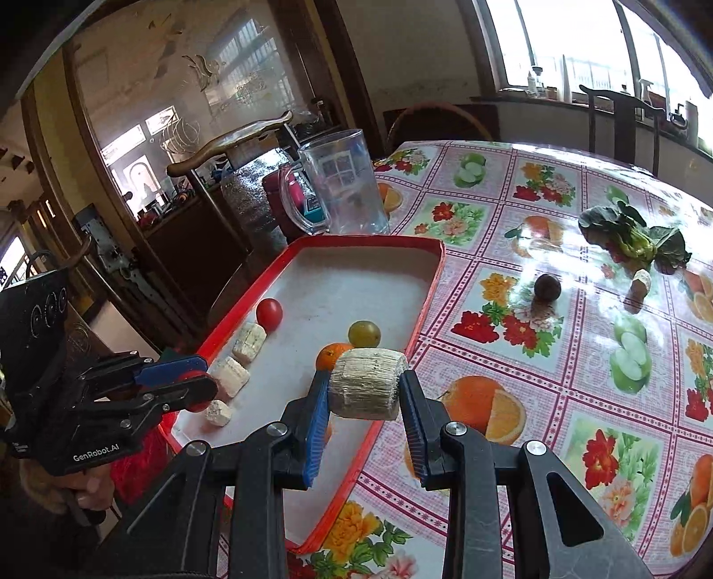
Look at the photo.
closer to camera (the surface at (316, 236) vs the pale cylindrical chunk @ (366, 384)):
pale cylindrical chunk @ (366, 384)
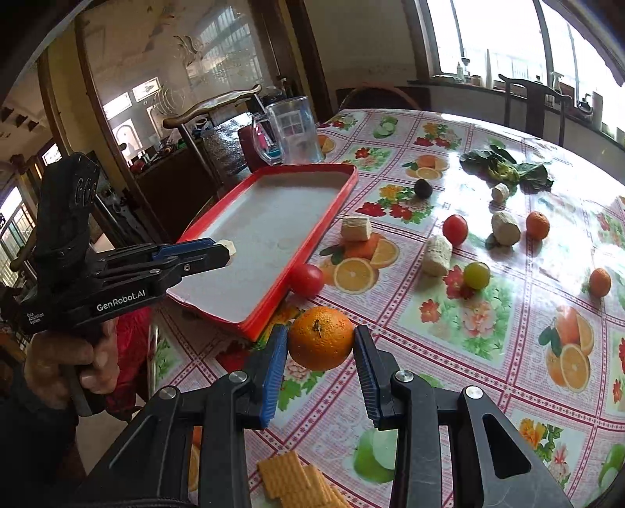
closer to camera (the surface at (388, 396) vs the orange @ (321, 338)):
surface at (388, 396)
